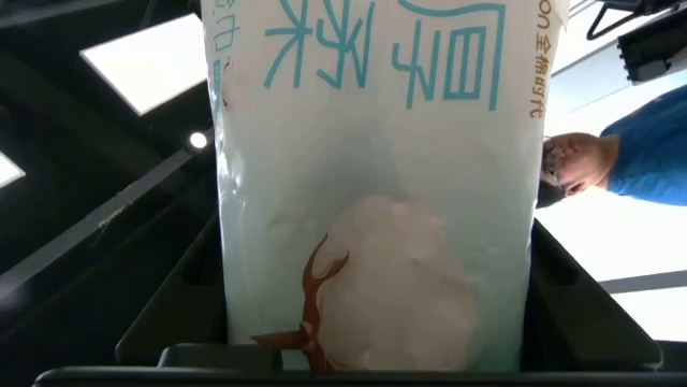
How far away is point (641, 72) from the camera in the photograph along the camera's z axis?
0.427 metres
